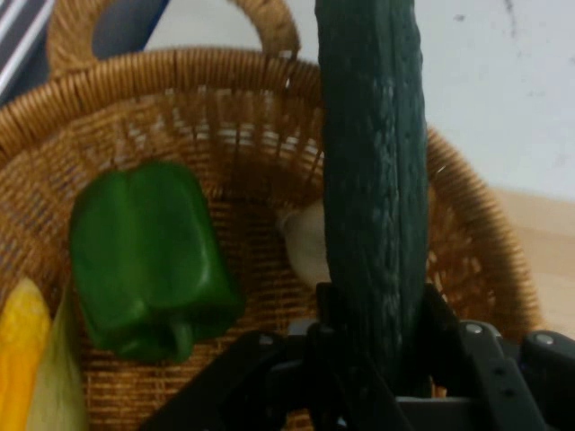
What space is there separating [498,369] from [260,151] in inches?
7.11

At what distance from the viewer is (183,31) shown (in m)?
0.334

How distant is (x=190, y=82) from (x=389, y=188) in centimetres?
13.0

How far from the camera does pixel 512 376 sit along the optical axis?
0.353 feet

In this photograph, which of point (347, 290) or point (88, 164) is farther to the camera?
point (88, 164)

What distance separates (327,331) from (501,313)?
4.31 inches

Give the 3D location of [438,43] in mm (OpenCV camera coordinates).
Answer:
(92, -105, 335)

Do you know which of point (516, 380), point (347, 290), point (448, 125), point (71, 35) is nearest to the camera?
point (516, 380)

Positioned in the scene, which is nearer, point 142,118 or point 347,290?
point 347,290

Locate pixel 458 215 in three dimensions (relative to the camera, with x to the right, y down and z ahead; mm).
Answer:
(70, 0, 225)

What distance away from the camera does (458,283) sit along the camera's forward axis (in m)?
0.233

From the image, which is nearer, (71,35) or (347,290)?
(347,290)

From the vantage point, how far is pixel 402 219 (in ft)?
0.477

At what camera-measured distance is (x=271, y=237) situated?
0.922 feet

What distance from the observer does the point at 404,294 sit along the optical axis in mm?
148

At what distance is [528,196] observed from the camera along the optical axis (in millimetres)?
303

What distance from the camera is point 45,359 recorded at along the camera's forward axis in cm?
22.5

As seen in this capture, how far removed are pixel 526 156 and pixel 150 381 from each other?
0.235m

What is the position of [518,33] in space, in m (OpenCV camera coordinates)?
(0.142, -0.112, 0.337)

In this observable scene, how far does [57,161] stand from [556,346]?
21.2cm

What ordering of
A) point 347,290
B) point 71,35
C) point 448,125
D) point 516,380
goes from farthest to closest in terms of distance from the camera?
point 448,125
point 71,35
point 347,290
point 516,380

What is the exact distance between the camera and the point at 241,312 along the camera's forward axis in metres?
0.235

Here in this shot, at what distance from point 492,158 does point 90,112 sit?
21.5 centimetres
